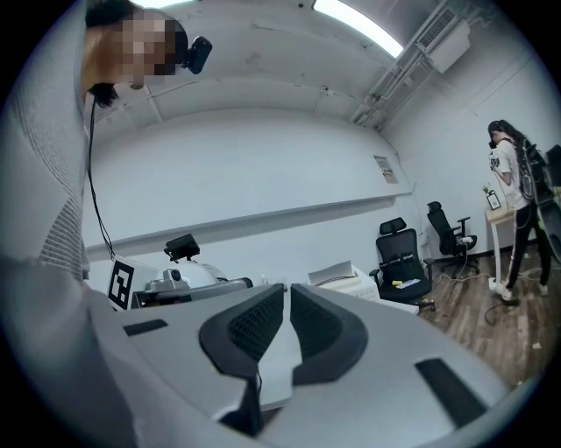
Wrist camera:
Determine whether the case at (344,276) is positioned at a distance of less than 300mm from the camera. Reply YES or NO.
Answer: NO.
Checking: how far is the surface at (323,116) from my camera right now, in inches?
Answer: 77.3in.
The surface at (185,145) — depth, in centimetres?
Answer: 121.5cm.
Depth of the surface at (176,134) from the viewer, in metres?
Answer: 1.223m.
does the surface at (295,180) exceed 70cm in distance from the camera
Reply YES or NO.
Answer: YES.
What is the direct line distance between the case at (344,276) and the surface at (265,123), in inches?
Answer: 77.1in.
